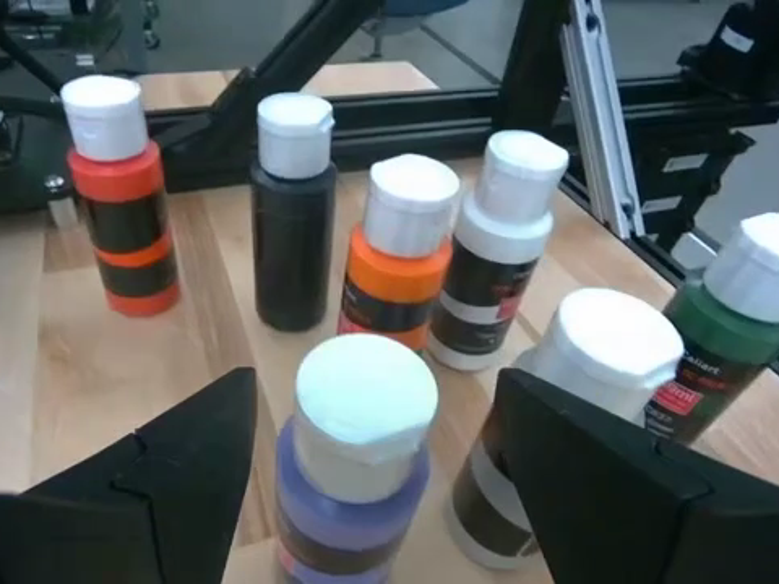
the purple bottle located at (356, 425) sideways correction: Left by 7 mm.
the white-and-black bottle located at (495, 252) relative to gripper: Right by 45 mm, then up by 6 mm, then forward by 86 mm.
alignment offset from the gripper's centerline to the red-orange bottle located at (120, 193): Left by 93 mm, then up by 25 mm.
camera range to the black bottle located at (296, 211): 198 mm.
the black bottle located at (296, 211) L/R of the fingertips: Left.
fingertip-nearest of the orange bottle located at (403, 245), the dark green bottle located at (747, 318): The orange bottle.
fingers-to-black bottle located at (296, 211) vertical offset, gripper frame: Up by 18 mm.
